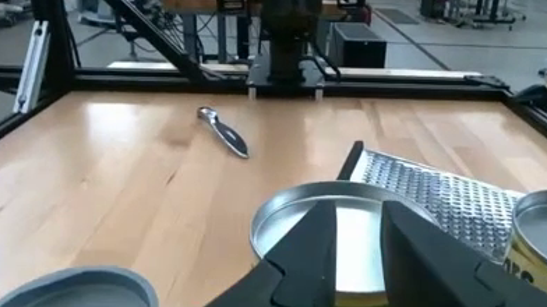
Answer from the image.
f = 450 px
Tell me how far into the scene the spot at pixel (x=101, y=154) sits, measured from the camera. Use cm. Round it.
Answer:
Roughly 54 cm from the viewpoint.
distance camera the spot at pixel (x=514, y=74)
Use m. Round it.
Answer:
It's about 3.55 m away.
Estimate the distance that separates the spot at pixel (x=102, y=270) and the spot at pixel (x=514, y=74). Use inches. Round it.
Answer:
That's roughly 157 in.
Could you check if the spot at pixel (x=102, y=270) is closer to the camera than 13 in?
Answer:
yes
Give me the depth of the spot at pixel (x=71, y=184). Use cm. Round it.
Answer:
Estimated at 48 cm.
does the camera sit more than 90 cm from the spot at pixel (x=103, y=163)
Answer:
no
